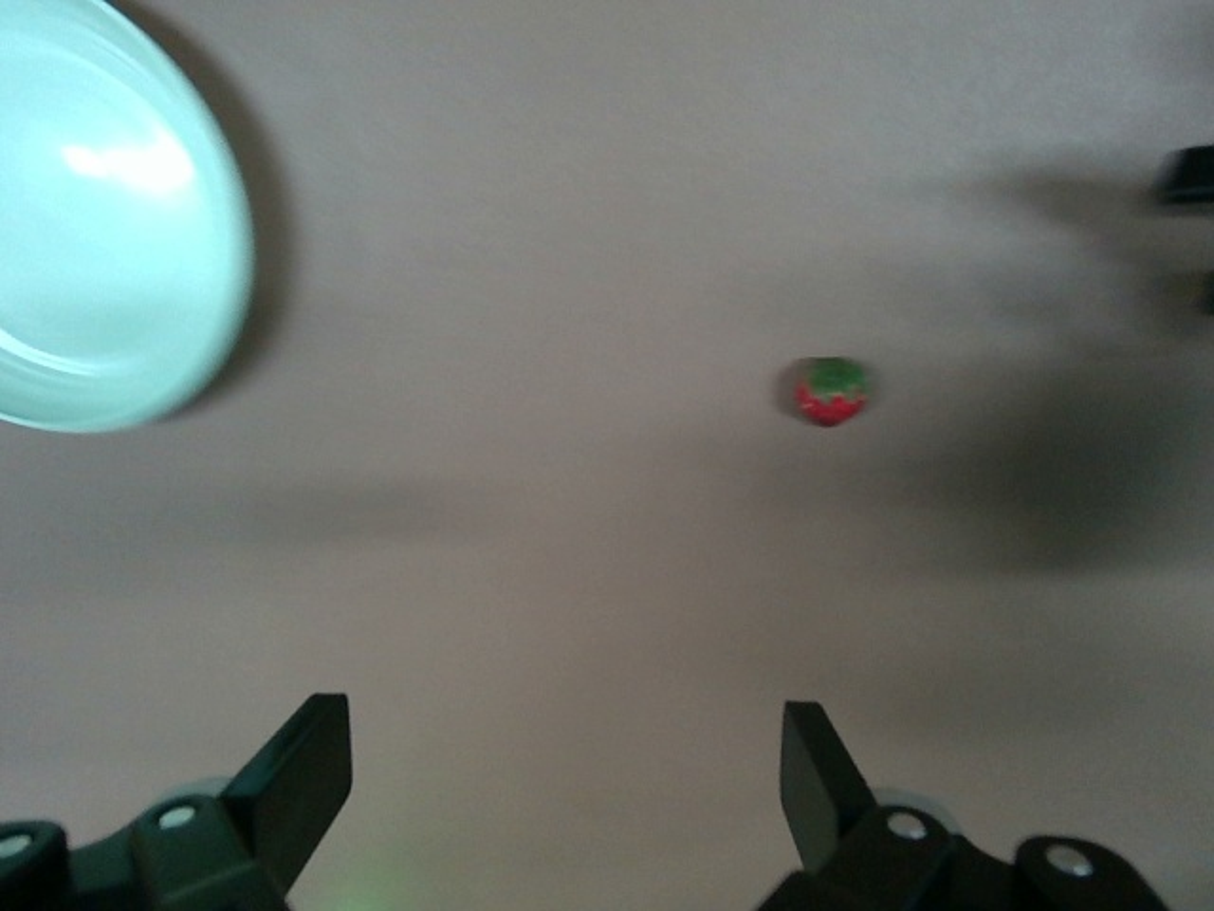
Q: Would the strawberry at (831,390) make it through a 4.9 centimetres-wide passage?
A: Yes.
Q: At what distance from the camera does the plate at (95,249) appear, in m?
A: 0.339 metres.
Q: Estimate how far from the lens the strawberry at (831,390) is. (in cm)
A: 35.0 centimetres.
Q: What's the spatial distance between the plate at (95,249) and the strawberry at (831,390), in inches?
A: 13.8 inches.
